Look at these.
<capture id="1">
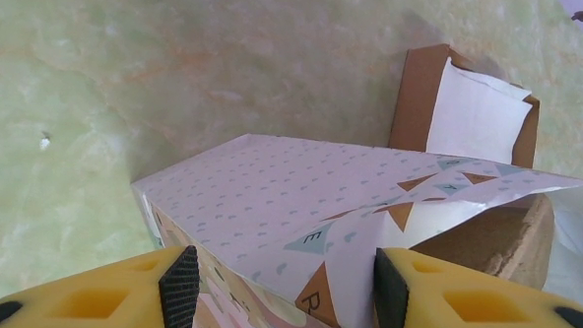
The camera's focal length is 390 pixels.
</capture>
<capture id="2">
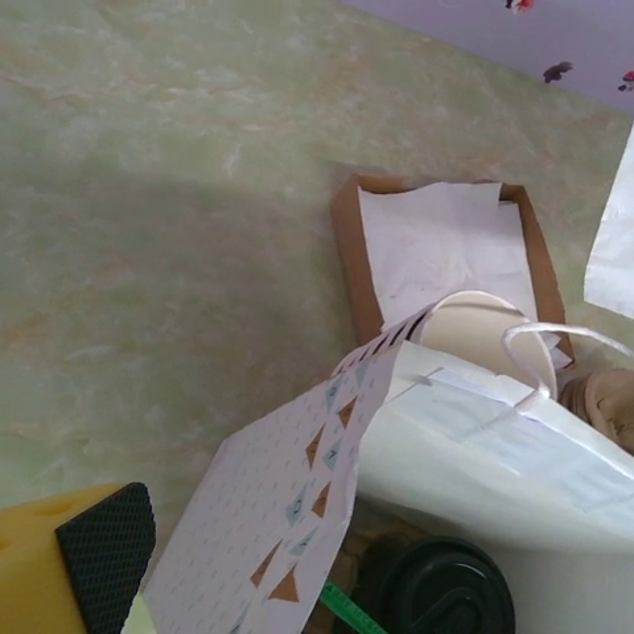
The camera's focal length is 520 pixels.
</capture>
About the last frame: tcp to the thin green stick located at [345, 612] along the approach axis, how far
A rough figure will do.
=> Approx. 0.10m
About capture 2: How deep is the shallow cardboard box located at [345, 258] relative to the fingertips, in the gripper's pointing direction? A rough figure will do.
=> Approx. 0.37m
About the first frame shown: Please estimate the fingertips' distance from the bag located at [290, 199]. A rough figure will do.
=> Approx. 0.09m
